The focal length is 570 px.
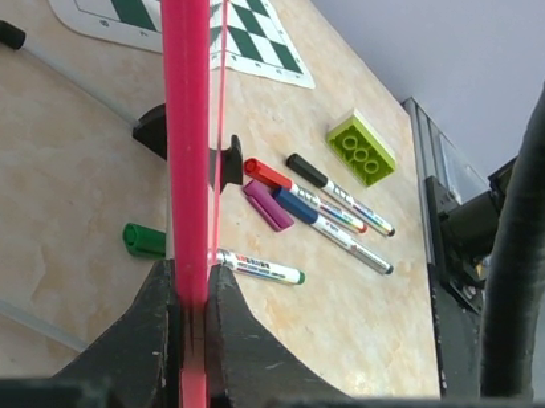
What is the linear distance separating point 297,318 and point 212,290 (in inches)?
9.65

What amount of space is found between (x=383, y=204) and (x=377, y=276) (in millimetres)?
117

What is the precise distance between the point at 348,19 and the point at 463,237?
0.385 metres

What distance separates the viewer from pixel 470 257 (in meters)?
0.646

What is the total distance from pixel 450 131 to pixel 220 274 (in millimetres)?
867

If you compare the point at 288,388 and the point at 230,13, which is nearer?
the point at 288,388

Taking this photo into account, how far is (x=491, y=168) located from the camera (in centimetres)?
97.9

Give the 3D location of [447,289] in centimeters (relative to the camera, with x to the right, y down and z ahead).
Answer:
(16.7, 8.3, 58.4)

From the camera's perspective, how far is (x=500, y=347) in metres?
0.096

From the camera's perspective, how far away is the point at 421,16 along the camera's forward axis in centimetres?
84.6

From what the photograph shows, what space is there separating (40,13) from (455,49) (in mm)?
687

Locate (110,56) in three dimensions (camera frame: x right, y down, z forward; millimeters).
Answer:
(-103, -94, 352)

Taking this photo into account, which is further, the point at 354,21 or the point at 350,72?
the point at 354,21

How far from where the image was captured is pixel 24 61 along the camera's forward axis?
288 millimetres

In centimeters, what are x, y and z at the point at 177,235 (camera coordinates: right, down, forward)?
(-1.7, 0.5, 10.0)

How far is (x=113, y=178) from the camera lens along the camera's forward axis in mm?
295

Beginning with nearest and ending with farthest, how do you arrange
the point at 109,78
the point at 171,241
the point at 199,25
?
the point at 199,25, the point at 171,241, the point at 109,78

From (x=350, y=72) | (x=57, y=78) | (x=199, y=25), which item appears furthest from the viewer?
(x=350, y=72)

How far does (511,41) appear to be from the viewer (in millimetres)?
856

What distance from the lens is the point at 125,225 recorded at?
0.280m

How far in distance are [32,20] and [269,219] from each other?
19.5cm

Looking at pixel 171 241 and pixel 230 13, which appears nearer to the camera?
pixel 171 241

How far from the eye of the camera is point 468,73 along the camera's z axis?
88.7 cm
